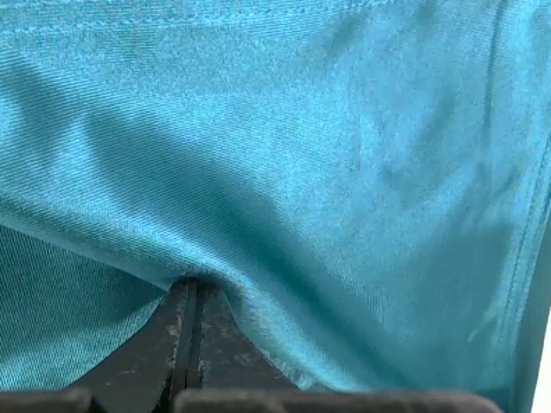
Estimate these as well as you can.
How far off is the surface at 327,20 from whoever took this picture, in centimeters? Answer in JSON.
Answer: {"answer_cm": 14.3}
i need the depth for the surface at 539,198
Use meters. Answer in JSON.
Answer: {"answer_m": 0.207}
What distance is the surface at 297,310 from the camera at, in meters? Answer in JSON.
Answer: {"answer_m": 0.174}
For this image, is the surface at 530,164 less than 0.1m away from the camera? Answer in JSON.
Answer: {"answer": false}
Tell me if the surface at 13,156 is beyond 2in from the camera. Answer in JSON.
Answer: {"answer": true}
